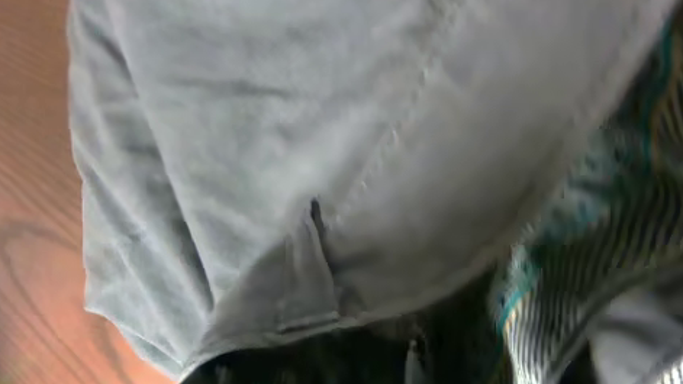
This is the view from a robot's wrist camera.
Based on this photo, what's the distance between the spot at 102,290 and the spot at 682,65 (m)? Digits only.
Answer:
0.202
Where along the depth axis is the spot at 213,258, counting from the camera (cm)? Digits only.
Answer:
14.3
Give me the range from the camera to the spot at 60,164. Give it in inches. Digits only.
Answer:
10.6
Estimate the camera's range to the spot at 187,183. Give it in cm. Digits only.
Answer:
14.6
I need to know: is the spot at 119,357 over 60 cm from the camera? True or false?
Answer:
false
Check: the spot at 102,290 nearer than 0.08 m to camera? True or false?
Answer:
false
